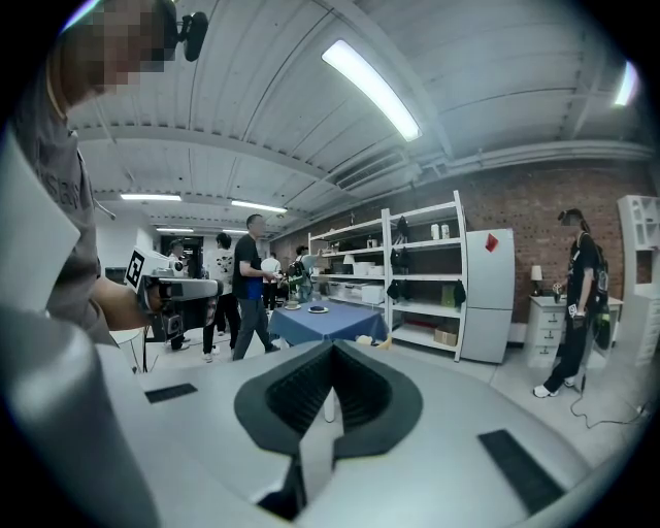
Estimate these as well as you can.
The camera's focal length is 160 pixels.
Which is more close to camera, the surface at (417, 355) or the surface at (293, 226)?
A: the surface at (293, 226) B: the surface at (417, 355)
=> B
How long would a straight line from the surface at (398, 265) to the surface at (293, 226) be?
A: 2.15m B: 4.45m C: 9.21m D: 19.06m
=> B
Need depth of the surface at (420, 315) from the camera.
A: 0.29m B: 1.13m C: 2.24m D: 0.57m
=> C
